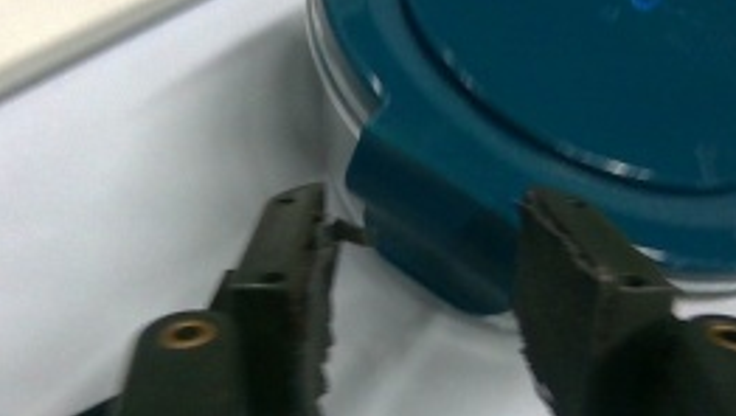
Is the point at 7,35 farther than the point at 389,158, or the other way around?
the point at 7,35

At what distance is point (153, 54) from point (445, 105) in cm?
13.2

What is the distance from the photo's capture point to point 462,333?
173 mm

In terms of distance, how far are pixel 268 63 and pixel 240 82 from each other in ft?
0.049

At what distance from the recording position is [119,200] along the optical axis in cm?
17.3

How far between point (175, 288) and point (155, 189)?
33 mm

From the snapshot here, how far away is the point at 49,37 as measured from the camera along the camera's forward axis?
18.4 cm

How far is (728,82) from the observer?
147 mm

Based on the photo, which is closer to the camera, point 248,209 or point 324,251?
point 324,251

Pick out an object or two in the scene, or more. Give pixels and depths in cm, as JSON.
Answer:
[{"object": "container", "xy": [599, 63], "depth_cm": 13.7}]

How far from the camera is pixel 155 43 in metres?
0.210

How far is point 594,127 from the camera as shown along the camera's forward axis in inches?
4.65

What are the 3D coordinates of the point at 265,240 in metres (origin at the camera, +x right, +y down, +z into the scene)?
(-0.014, 0.005, 0.085)

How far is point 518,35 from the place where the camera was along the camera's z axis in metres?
0.136

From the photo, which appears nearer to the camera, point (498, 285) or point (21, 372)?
point (498, 285)

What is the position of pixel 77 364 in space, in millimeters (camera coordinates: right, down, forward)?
(-70, 37, 145)

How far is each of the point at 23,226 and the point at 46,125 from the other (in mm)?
36

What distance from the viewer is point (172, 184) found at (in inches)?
7.08
